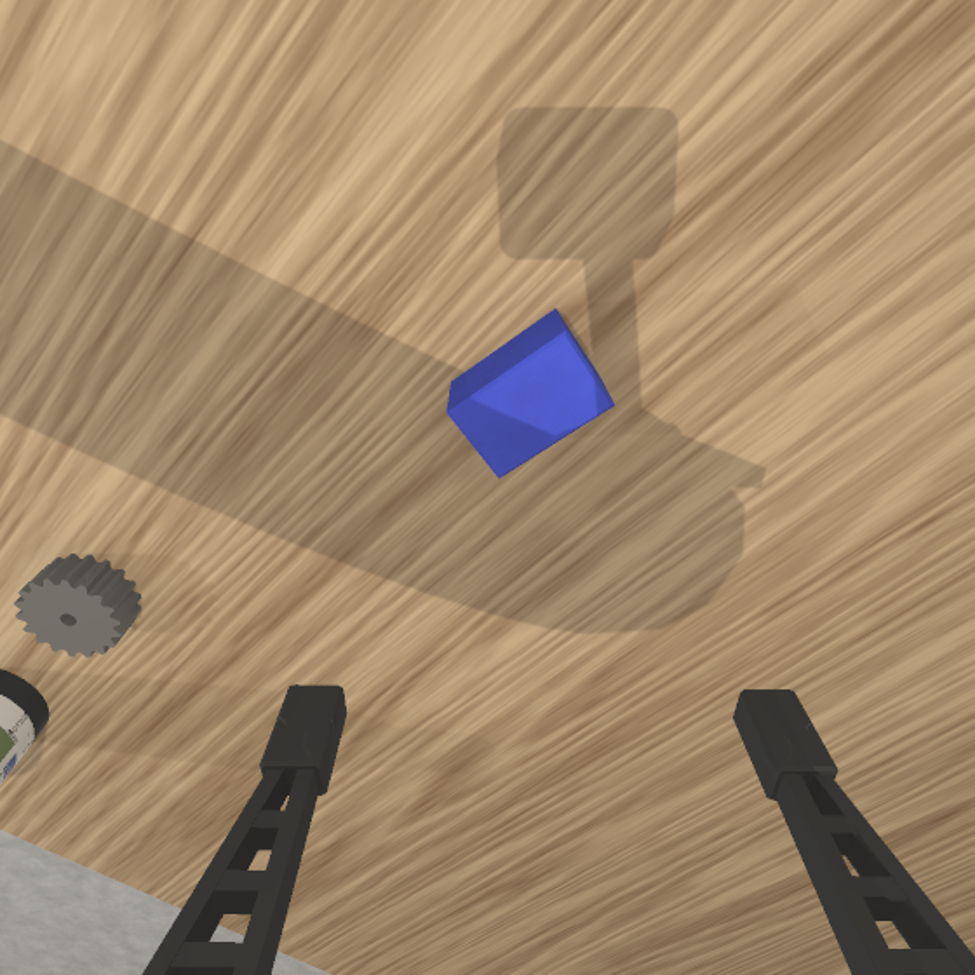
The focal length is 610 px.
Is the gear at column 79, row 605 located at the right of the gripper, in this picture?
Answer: no
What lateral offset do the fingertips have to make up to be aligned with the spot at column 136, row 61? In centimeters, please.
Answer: left: 14.2
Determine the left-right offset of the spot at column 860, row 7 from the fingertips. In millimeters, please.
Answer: right: 125
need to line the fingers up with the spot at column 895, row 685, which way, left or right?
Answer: right
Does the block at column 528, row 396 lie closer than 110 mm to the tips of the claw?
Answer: no
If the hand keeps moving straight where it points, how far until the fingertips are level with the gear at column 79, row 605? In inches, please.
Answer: 6.8
